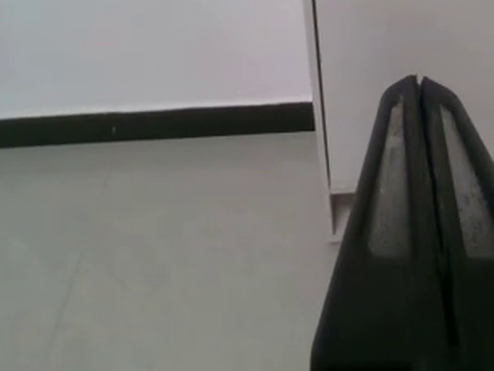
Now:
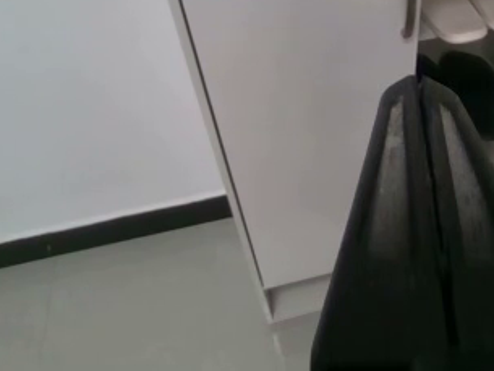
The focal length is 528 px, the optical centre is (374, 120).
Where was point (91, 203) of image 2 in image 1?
[162, 86]
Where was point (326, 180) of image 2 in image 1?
[428, 49]
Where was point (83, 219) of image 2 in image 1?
[151, 104]
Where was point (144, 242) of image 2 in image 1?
[210, 142]
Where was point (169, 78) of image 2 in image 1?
out of view
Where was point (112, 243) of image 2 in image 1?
[177, 139]
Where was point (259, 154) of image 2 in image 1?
out of view
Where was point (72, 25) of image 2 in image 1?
out of view
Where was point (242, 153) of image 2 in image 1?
out of view
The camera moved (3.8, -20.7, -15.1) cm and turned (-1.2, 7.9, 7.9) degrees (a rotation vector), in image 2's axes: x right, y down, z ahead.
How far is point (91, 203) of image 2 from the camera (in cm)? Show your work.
Match in image 1: (162, 86)
Lens distortion: small
Without the rotation = (162, 86) rotated by (1.2, -7.9, -7.9) degrees = (68, 109)
Parallax in y = 109 − 203 = -94 px
Pixels from centre = 109 − 120 = -11 px
Depth = (focal length × move down − pixels from centre × move ahead) ÷ parallax = (528 × (-20.7) − (-11) × (-15.1)) ÷ (-94) = (-10929.6 − 166.1) ÷ (-94) = -11095.7 ÷ (-94) = 118.0 cm
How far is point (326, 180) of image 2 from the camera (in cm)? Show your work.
Match in image 1: (428, 49)
Lens distortion: small
Without the rotation = (428, 49) rotated by (1.2, -7.9, -7.9) degrees = (344, 36)
Parallax in y = 36 − 180 = -144 px
Pixels from centre = 36 − 120 = -84 px
Depth = (focal length × move down − pixels from centre × move ahead) ÷ parallax = (528 × (-20.7) − (-84) × (-15.1)) ÷ (-144) = (-10929.6 − 1268.4) ÷ (-144) = -12198 ÷ (-144) = 84.7 cm
